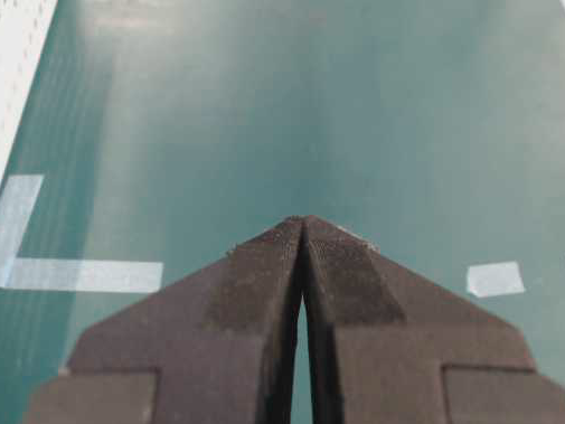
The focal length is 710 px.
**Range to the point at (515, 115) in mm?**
412 millimeters.

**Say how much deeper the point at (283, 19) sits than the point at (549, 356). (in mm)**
166 millimeters.

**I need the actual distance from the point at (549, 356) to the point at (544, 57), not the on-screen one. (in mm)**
224 millimeters.

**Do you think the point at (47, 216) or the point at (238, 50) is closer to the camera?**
The point at (47, 216).

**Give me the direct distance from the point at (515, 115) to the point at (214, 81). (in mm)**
177 millimeters.

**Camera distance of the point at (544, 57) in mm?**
452 millimeters.

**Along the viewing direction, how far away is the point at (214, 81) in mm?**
424 millimeters.

